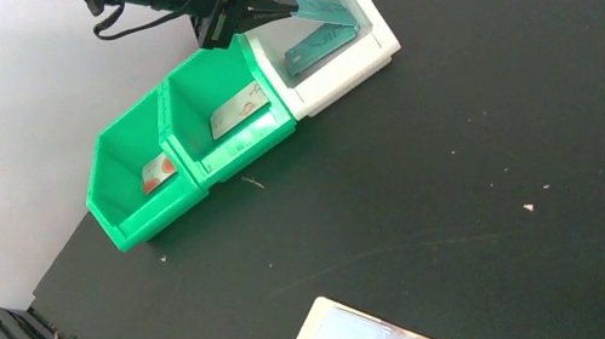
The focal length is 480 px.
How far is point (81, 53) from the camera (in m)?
0.721
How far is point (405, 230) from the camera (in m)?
0.353
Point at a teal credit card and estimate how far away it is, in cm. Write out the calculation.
Position in the image: (330, 35)
Edge pixels: (286, 65), (347, 26)
Size in the image = √((347 − 286)² + (65 − 26)²) = 72 px
True size ≈ 8.5 cm
Depth = focal length × true size ÷ size in the image = 480 × 8.5 ÷ 72 = 56.7 cm
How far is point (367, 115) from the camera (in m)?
0.451
